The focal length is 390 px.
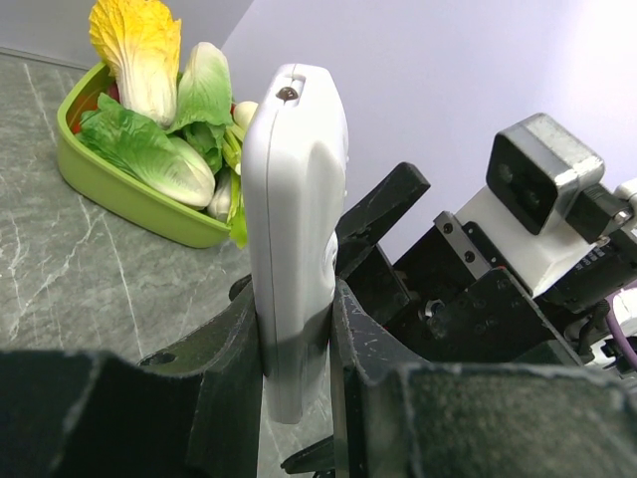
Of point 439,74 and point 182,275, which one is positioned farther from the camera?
point 439,74

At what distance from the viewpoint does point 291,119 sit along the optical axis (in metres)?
0.076

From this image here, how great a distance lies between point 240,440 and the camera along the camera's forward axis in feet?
0.278

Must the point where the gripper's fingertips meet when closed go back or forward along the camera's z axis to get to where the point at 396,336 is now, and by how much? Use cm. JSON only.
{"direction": "forward", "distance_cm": 8.2}

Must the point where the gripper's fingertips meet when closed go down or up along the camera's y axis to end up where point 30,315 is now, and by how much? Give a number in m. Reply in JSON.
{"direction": "down", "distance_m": 0.051}

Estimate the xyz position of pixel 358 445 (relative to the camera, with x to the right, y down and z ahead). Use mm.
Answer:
(7, 32, 61)

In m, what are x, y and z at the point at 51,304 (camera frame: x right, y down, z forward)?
(-0.261, 0.062, 0.379)

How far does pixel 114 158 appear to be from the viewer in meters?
0.445

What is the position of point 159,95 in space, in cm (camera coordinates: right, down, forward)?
(-21.7, -20.2, 53.4)

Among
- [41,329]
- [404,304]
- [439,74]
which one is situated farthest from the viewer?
[439,74]

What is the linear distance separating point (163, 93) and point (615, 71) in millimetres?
676

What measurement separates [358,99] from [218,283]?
0.442 meters

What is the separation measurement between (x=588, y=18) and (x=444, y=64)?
0.213 m

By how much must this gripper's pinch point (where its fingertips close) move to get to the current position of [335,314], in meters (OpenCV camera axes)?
(0.011, 0.002, -0.042)

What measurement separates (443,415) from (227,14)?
0.908 m

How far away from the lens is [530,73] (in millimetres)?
630

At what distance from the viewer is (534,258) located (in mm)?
182

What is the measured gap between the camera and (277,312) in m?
0.101

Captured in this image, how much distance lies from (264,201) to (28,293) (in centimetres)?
39.9

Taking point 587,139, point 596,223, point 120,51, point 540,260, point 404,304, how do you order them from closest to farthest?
point 596,223, point 540,260, point 404,304, point 120,51, point 587,139

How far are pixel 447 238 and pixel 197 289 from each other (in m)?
0.393

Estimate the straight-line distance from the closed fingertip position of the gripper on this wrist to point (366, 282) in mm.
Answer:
97

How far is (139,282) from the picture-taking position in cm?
46.7

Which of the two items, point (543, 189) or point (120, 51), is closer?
point (543, 189)

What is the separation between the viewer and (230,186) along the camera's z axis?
548 mm

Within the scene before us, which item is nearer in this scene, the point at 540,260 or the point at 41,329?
the point at 540,260

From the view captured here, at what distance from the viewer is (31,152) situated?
1.566ft
